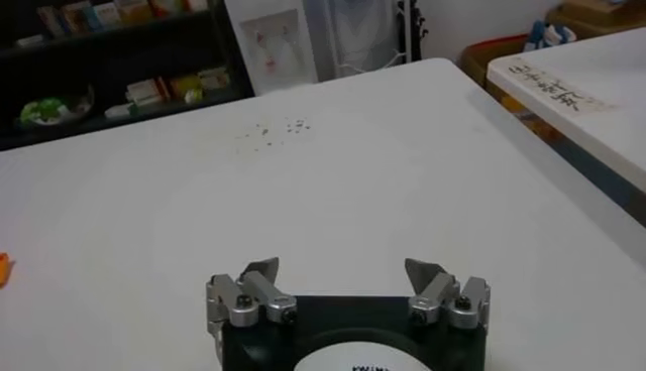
- Which of the spot at pixel (26, 188) and the spot at pixel (270, 72) is the camera farther from?
(A) the spot at pixel (270, 72)
(B) the spot at pixel (26, 188)
- (A)
- Less than 36 cm from the camera: is that where the spot at pixel (398, 116) is?
(A) Yes
(B) No
- (B)
- What depth does the camera see the spot at pixel (162, 60) at?
(A) 96.5 cm
(B) 170.7 cm
- (B)
